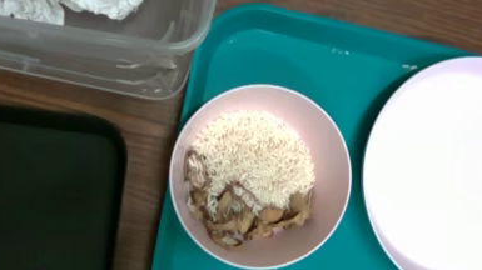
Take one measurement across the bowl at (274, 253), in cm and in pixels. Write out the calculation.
Actual size: about 12.1 cm
Edges: (260, 85), (260, 269)
Size in pixels = 269 - 85 = 184 px
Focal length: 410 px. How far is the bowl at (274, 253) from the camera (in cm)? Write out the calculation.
Depth = focal length * actual size / size in pixels = 410 * 12.1 / 184 = 27.0 cm
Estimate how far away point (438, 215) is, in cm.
32.3
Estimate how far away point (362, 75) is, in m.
0.322
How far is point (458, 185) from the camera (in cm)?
32.6
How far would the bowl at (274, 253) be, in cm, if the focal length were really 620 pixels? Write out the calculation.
Depth = focal length * actual size / size in pixels = 620 * 12.1 / 184 = 40.8 cm
